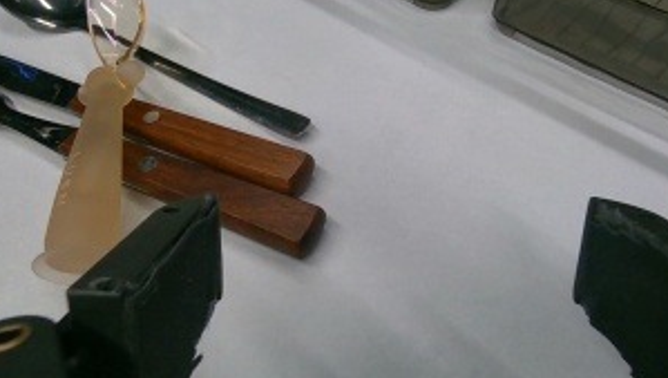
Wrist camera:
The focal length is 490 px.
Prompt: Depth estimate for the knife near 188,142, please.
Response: Depth: 16.4 cm.

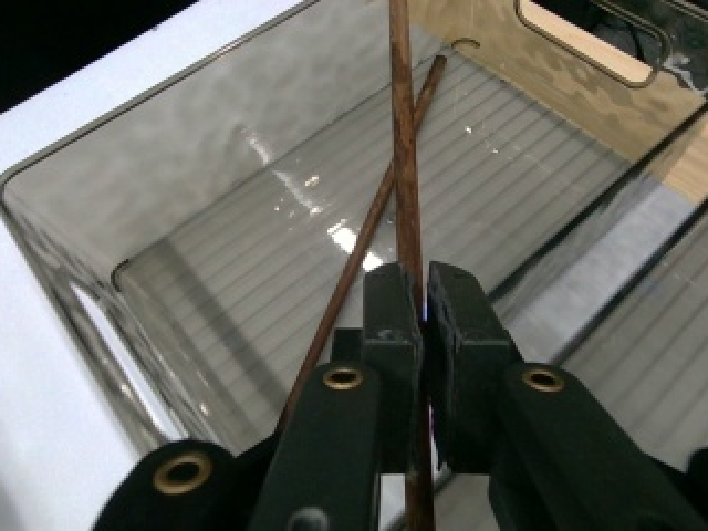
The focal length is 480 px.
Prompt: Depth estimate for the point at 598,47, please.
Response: Depth: 23.7 cm.

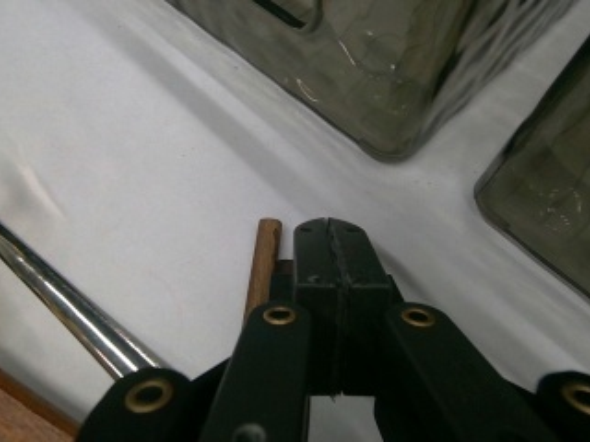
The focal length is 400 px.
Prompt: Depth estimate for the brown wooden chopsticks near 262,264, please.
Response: Depth: 10.3 cm.

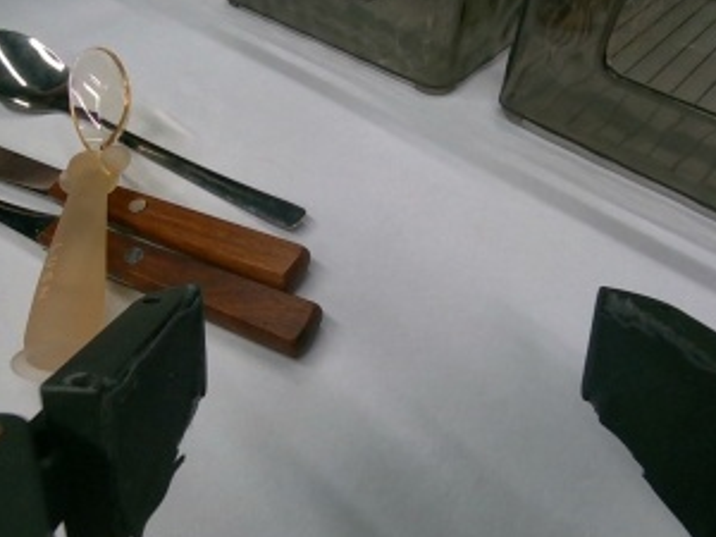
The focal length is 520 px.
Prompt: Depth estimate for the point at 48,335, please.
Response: Depth: 12.6 cm.

